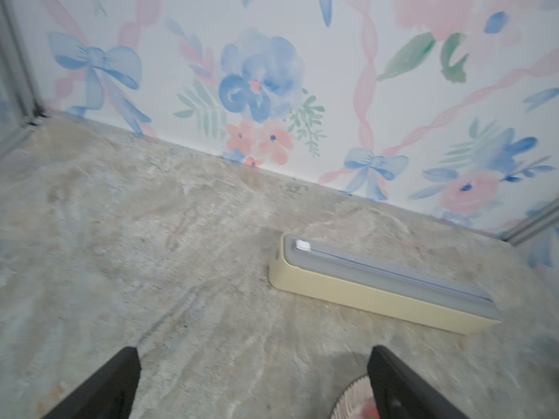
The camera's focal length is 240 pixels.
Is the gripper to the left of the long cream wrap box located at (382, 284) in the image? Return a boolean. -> true
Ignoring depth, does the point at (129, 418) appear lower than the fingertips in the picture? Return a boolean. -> true
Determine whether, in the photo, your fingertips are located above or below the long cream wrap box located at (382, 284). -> below
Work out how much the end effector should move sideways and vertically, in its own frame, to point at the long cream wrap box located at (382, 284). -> right by 0.171 meters; down by 0.133 meters
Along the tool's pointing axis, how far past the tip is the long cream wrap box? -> 0.189 meters
